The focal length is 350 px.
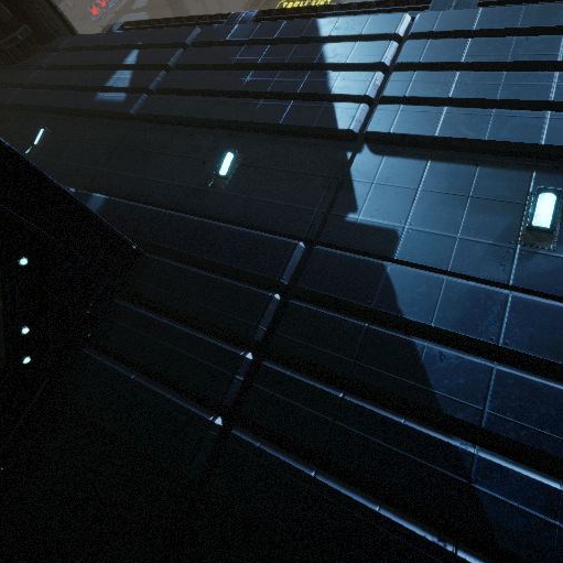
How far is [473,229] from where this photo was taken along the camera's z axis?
4.97 meters

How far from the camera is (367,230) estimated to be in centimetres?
551

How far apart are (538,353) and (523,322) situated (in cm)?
37

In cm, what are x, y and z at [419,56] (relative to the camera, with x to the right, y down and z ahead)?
(268, -437, 658)

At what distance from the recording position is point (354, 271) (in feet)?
16.5

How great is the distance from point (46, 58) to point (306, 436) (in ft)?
49.4

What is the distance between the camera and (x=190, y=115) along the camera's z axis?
8050mm

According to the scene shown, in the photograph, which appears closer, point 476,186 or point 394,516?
point 394,516

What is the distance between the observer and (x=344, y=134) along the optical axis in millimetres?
6380

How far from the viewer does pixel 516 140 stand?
5.13 meters

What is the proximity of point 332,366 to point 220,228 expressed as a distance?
3115mm

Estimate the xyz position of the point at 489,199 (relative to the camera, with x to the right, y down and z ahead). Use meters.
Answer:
(3.09, -1.21, 5.08)

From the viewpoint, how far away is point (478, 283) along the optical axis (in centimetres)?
449

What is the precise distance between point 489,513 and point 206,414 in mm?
3359

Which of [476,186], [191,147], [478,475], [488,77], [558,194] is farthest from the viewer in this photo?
[191,147]

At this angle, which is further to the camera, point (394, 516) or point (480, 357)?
point (480, 357)

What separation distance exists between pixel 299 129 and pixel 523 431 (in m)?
5.93

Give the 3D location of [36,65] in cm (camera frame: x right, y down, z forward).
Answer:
(-850, -753, 1225)

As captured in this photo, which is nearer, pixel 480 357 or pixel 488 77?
pixel 480 357

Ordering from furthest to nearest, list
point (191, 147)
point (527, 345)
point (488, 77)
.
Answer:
1. point (191, 147)
2. point (488, 77)
3. point (527, 345)

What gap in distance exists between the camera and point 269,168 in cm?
680

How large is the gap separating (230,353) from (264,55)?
714cm

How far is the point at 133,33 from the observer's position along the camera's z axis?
11021 millimetres
